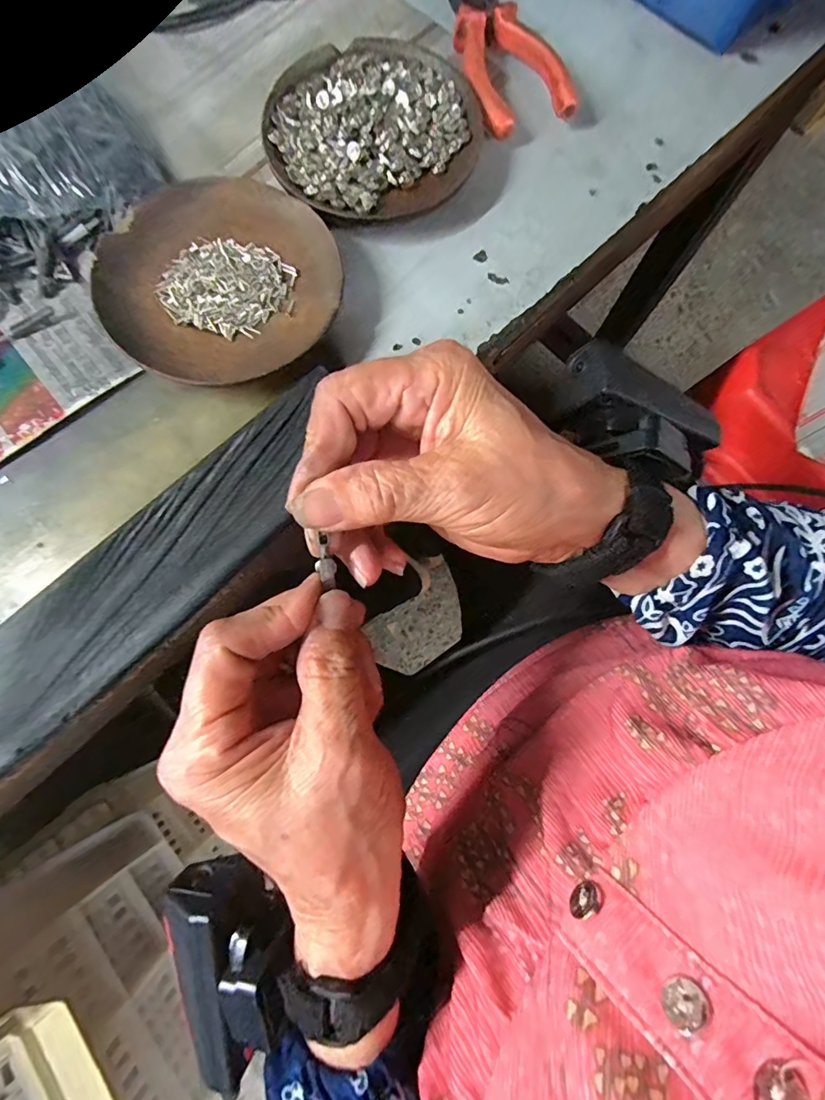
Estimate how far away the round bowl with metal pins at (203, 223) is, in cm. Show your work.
Endpoints: (89, 281), (343, 281)
Actual span ≈ 12.7 cm
Span in pixels = 343 − 89 = 254 px
Focal length ≈ 480 px
Distance from the camera = focal length × actual span ÷ span in pixels = 480 × 12.7 ÷ 254 = 24.0 cm
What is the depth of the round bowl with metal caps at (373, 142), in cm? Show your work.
Endpoints: (261, 131), (484, 131)
Actual span ≈ 12.1 cm
Span in pixels = 484 − 261 = 223 px
Distance from the camera = focal length × actual span ÷ span in pixels = 480 × 12.1 ÷ 223 = 26.0 cm
